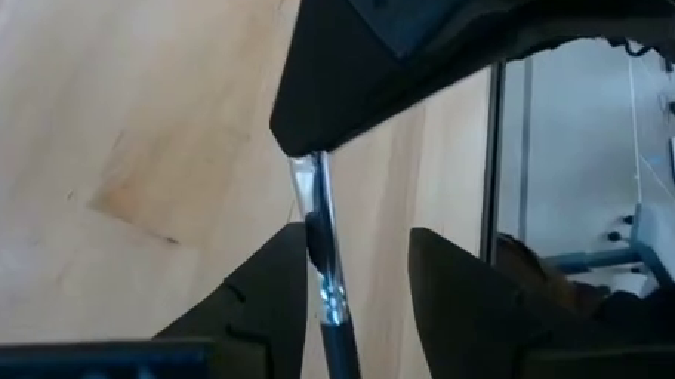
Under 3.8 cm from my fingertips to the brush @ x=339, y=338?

yep

